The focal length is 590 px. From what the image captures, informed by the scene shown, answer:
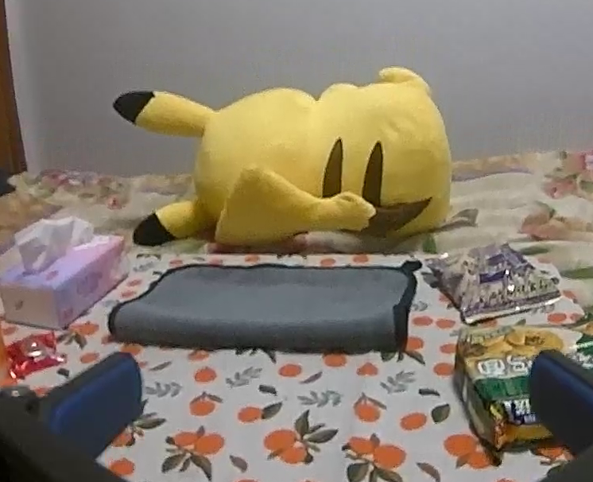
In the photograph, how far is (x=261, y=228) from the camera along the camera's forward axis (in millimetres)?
807

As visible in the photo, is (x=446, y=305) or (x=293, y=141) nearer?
(x=446, y=305)

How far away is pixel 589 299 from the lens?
1.967ft

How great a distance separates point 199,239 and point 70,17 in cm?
147.3

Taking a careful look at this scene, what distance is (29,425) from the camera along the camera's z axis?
0.08 m

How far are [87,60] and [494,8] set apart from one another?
56.38 inches

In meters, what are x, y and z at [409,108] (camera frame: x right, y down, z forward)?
(0.160, -0.188, 0.809)

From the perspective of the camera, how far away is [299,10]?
180.0cm

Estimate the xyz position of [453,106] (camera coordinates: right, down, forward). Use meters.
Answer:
(0.503, -0.434, 1.814)

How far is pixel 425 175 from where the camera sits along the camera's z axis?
2.633 feet

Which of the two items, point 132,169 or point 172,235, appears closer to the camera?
point 172,235

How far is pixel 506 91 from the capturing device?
1.76 meters

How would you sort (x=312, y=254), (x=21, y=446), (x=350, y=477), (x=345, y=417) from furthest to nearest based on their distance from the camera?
(x=312, y=254) → (x=345, y=417) → (x=350, y=477) → (x=21, y=446)

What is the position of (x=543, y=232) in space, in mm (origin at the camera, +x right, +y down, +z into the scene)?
(364, -11, 818)

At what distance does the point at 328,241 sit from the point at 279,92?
0.789ft

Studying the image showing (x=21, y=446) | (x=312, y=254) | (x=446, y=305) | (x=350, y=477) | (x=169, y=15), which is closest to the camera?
(x=21, y=446)

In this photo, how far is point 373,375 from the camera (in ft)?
1.65

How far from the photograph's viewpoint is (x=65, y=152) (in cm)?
214.6

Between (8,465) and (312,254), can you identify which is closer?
(8,465)

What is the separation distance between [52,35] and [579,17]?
1.86 meters

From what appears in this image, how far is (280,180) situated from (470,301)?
0.30m

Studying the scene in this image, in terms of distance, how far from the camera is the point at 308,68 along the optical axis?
1865 millimetres

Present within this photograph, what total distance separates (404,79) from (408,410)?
22.79 inches
